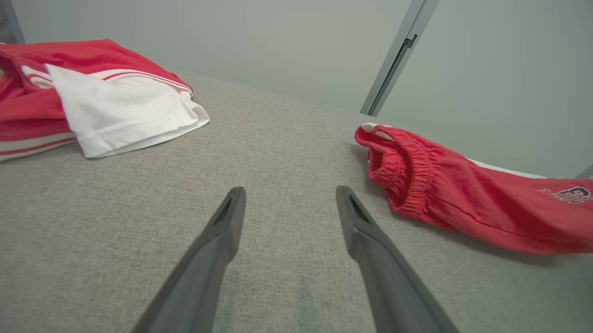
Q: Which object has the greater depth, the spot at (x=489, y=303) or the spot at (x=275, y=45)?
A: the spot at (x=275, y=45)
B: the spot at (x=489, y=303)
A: A
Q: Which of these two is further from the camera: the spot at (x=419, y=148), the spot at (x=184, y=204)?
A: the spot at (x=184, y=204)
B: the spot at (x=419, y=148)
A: B
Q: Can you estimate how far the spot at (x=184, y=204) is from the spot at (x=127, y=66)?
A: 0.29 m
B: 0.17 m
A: B
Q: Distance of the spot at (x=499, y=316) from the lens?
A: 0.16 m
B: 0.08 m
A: A
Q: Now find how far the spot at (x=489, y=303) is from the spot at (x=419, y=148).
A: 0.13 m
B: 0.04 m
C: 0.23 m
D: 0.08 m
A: A
